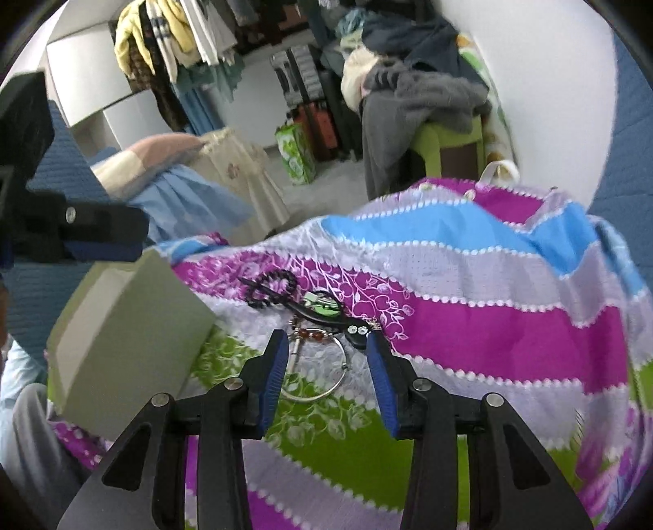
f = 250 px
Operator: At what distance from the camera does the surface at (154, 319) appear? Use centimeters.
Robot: 18.4 centimeters
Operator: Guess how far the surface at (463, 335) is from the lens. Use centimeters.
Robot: 17.3 centimeters
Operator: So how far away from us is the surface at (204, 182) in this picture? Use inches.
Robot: 22.0 inches
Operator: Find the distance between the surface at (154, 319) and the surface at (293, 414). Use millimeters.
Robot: 146 millimeters
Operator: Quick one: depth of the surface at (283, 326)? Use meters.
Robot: 0.226 meters
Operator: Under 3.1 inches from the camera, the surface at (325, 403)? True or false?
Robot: false
